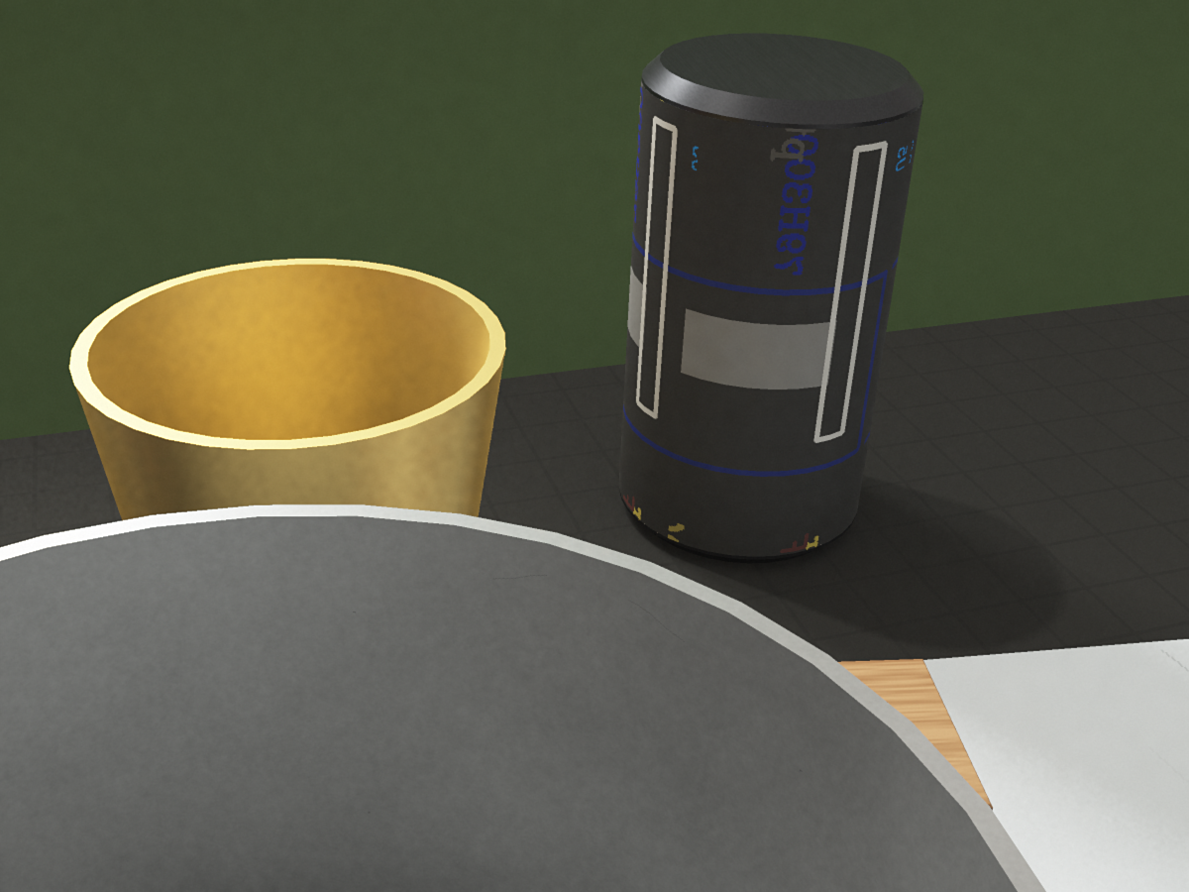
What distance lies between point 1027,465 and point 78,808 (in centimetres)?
29.0

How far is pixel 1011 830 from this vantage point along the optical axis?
0.922ft

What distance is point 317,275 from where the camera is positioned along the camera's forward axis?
0.983 feet

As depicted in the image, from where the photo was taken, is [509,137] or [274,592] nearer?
[274,592]

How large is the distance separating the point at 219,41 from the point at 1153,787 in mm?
484

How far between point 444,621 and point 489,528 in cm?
1.9

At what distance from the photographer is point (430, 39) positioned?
0.627 meters

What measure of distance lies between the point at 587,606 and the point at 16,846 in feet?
0.311

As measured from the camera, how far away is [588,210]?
2.283 feet

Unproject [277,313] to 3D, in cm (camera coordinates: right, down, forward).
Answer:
(-6.9, -2.9, 30.1)

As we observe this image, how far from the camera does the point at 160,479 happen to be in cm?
24.1

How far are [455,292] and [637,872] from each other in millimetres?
128

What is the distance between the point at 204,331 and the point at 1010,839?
0.670 feet

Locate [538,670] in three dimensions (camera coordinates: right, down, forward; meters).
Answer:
(-0.008, 0.034, 0.207)

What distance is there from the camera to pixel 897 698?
255 millimetres

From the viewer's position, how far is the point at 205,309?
29.3cm

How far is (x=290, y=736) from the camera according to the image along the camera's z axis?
21.9cm

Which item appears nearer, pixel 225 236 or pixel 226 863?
pixel 226 863

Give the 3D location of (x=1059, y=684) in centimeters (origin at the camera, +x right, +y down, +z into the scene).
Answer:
(10.8, 5.6, 32.1)

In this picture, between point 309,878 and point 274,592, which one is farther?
point 309,878

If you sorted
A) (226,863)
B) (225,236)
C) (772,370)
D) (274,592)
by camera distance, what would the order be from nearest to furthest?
(274,592), (226,863), (772,370), (225,236)

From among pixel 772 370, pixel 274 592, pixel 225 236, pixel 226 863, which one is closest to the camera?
pixel 274 592

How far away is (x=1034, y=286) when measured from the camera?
816mm
